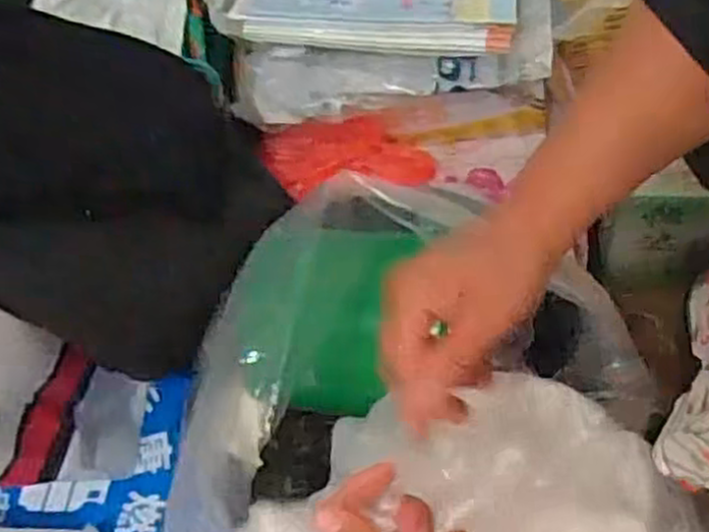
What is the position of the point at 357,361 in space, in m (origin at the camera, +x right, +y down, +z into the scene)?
(0.008, 0.081, 0.645)

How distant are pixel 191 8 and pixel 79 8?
4.44 inches

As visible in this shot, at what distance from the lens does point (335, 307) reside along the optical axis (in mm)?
638

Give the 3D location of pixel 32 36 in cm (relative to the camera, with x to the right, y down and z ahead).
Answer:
(-27.8, -20.6, 81.3)

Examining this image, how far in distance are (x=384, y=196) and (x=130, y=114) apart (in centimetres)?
37.4

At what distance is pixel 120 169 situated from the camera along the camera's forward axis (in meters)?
0.841

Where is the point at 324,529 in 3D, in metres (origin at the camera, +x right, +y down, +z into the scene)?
(-0.012, 0.127, 0.368)

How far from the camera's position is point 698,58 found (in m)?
0.341

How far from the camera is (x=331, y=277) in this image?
631 mm

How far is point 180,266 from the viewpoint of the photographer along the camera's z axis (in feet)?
2.772

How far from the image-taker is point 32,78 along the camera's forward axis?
81.7 cm

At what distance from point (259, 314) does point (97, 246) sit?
9.95 inches

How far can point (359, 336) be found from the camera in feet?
2.106

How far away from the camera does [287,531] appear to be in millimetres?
370

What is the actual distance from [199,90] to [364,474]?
1.937 feet

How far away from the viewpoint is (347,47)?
0.913 metres

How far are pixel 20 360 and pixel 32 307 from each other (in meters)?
0.054
